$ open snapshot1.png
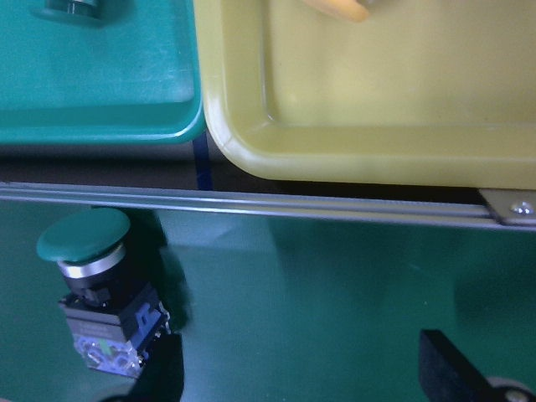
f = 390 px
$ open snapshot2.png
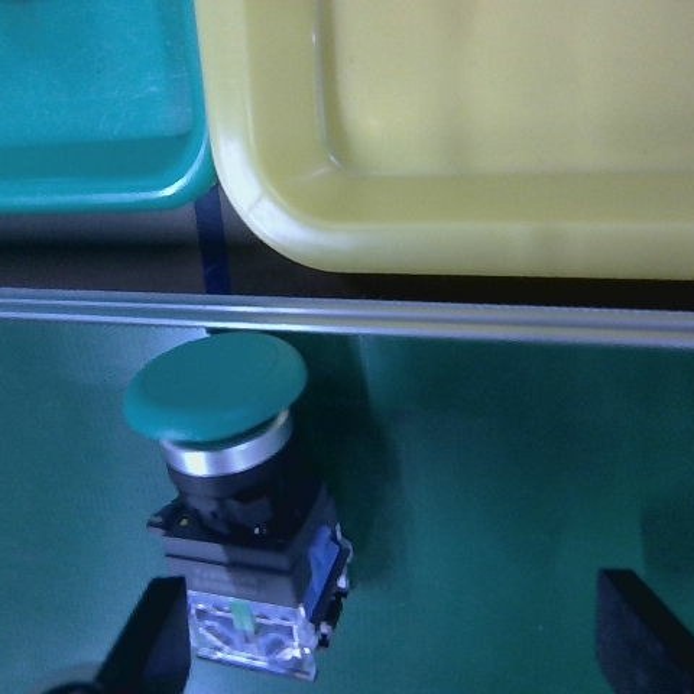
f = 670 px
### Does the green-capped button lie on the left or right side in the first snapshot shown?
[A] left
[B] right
A

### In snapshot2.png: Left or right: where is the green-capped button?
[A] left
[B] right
A

